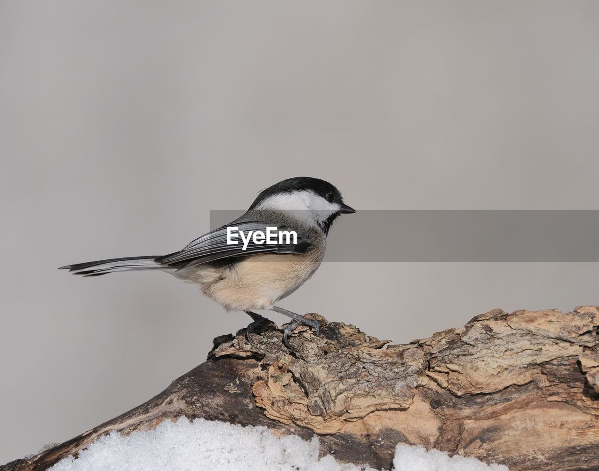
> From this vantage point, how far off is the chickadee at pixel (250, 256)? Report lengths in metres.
0.251 m.
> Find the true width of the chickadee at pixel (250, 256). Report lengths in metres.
0.057 m.
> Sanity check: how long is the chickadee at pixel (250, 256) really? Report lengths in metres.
0.124 m.
